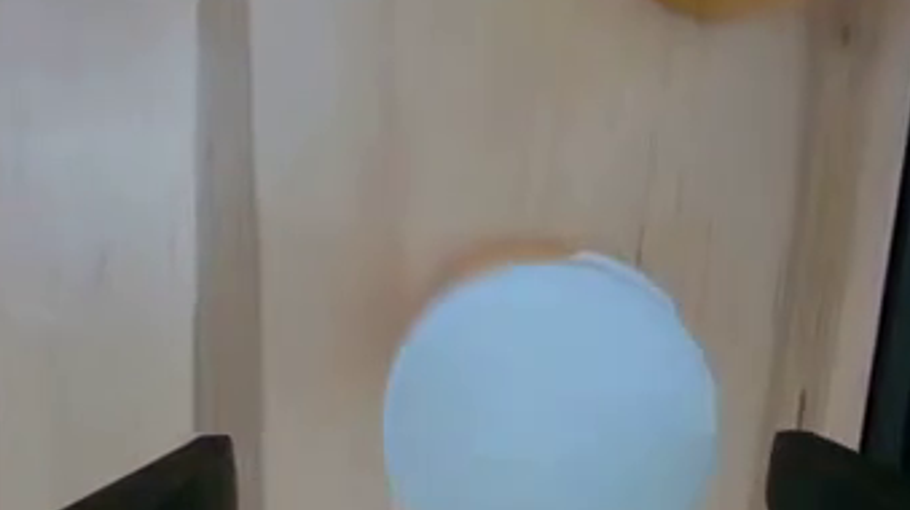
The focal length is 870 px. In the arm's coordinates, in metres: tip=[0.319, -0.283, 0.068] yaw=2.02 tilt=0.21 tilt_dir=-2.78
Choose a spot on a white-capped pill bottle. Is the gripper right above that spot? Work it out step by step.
White-capped pill bottle: at (548, 414)
Spot straight below the gripper: (511, 468)
Offset right in the picture ≈ 0.005 m
Offset up in the picture ≈ 0.008 m
Picture right, in the arm's axes = (cos(yaw), sin(yaw)) = (cos(2.02), sin(2.02)) = (-0.434, 0.901)
Picture up, in the arm's axes = (-sin(yaw), cos(yaw)) = (-0.901, -0.434)
Move = offset right × picture right + offset up × picture up = 0.005 × (-0.434, 0.901) + 0.008 × (-0.901, -0.434) = (-0.009, 0.001) m
Target = tip + move = (0.319, -0.283) + (-0.009, 0.001) = (0.310, -0.282) m
Length of the move = √((-0.009)² + 0.001²) = 0.009 m
Lined up (within 0.02 m)? 0.009 < 0.02, so yes
